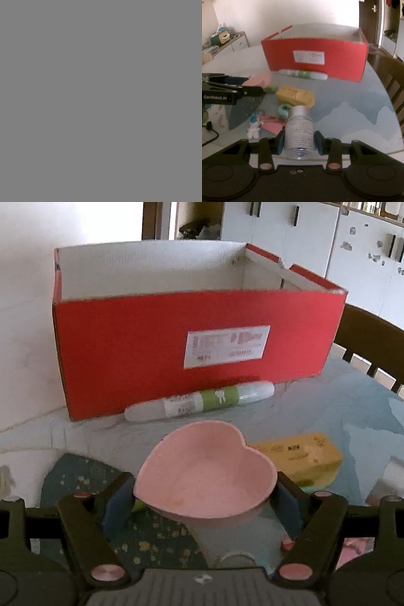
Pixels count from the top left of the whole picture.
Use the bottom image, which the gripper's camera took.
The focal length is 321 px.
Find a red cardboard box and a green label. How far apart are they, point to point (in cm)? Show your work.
Red cardboard box: at (197, 339), depth ≈ 24.6 cm
Green label: at (222, 397), depth ≈ 27.3 cm
Offset in the image plane ≈ 4.9 cm
Depth offset = 27.3 − 24.6 = 2.7 cm
Distance = √(offset in the image plane² + depth offset²) = √(4.9² + 2.7²) = 5.6 cm
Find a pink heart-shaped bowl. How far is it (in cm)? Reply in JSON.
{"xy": [206, 476], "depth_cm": 14.9}
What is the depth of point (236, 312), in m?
0.243
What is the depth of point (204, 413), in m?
0.276
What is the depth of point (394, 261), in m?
1.377
